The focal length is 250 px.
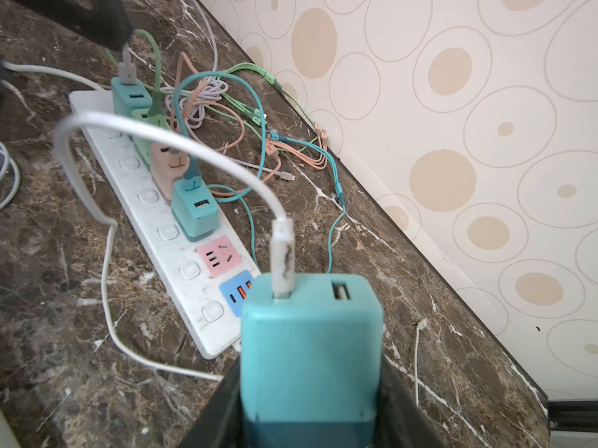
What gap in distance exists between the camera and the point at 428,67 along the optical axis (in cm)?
37.2

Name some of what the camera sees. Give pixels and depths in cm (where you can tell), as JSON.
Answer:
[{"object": "table", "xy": [49, 310], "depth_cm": 20.8}, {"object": "plug", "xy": [311, 350], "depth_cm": 6.7}, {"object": "white cable", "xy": [169, 142]}, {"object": "white power strip", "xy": [200, 333], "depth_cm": 21.8}]

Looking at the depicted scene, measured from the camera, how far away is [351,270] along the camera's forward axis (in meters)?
0.364

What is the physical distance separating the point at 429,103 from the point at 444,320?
0.328 metres

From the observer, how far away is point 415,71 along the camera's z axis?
15.21 inches

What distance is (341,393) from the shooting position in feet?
0.229

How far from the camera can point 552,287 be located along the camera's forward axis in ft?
1.243

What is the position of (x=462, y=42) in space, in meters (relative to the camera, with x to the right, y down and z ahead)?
(0.228, -0.236, 0.336)

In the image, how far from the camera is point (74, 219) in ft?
0.810

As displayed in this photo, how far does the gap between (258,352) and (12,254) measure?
0.875 feet

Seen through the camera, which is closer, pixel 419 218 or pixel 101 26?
pixel 101 26

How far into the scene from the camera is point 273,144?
1.336 feet

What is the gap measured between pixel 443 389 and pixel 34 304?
0.445 metres

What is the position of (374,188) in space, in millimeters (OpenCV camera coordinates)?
(154, -67, 504)

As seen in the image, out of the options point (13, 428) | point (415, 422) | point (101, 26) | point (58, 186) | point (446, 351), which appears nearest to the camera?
point (415, 422)

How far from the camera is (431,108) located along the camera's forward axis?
0.392 meters

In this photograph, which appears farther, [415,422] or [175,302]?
[175,302]

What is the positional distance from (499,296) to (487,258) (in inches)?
2.86
